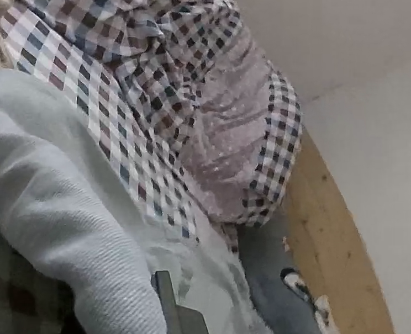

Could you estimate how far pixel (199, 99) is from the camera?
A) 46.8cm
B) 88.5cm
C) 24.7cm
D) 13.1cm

B

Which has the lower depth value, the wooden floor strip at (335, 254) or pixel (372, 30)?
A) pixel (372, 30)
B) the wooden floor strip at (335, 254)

B

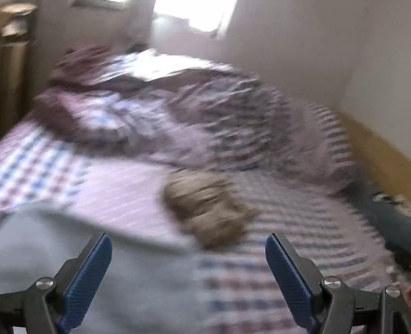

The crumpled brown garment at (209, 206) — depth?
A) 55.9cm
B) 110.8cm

A

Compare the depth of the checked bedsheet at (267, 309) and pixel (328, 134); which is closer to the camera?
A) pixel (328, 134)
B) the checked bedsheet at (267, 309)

B

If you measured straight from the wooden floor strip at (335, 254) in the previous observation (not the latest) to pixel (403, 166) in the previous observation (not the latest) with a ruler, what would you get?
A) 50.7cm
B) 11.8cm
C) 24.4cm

A

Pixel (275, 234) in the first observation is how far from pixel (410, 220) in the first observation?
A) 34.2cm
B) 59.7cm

B

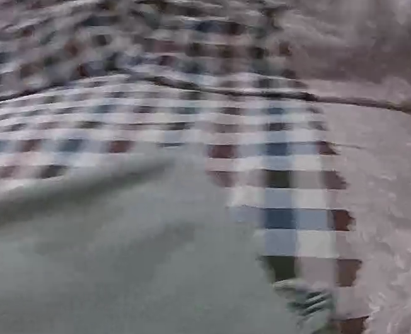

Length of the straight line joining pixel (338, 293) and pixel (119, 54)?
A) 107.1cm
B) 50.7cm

B

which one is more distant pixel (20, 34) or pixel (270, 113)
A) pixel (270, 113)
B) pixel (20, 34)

B

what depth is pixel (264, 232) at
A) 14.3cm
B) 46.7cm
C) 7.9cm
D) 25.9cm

D

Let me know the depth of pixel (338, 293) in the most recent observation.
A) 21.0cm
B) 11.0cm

A

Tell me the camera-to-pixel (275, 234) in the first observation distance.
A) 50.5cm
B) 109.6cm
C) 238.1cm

B

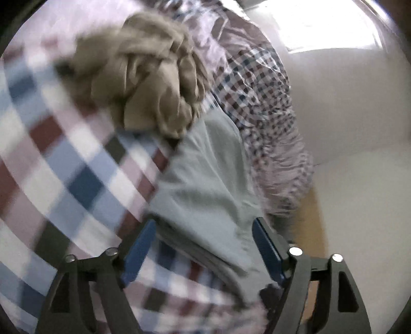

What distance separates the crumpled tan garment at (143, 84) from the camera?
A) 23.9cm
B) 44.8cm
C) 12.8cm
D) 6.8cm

C

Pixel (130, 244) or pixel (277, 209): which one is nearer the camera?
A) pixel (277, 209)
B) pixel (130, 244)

B

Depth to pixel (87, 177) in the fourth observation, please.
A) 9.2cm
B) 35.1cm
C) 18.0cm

A

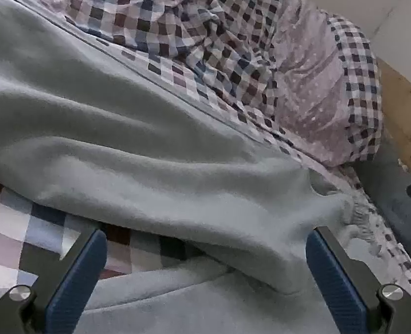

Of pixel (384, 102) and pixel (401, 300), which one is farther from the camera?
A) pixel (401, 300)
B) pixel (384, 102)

B

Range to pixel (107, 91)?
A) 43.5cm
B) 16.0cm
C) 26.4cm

C

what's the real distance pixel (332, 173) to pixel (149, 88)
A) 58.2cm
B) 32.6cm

A

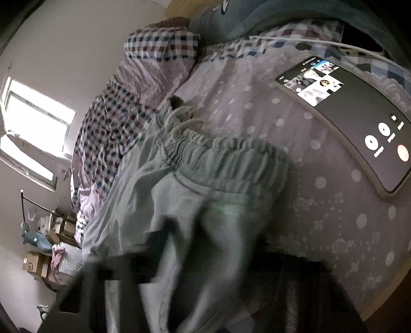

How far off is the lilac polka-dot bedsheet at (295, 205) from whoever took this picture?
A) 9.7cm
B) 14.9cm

A

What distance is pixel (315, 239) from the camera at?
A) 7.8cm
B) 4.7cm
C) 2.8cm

A

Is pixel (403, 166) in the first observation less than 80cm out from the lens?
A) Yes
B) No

B

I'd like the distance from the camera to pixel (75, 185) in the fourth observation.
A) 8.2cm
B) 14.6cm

A

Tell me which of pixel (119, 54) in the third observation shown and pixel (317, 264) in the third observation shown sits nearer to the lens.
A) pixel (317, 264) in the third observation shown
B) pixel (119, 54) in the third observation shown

A

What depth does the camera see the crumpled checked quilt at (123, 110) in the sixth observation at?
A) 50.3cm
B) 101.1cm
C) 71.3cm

C

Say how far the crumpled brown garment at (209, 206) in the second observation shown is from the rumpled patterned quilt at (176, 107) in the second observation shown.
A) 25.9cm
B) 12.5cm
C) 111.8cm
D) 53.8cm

D

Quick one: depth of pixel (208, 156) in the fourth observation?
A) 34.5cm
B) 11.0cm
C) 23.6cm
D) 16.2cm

C

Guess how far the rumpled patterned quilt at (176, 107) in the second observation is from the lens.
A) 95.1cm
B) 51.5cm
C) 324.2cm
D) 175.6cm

A

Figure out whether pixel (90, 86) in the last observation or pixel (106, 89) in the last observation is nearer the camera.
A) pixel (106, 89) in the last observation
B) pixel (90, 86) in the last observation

A

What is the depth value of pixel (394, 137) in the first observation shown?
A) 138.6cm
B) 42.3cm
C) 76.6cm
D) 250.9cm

A

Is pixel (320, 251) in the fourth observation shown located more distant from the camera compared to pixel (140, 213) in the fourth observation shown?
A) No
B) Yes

B

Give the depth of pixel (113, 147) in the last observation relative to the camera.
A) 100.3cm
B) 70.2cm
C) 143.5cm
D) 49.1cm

B

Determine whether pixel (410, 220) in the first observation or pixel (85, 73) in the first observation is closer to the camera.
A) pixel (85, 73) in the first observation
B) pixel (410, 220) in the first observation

A

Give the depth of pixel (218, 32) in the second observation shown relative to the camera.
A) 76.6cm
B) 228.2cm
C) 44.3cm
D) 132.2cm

D

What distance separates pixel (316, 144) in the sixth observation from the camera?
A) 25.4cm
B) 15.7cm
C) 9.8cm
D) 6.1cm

C

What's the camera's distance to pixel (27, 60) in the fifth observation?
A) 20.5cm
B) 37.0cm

A

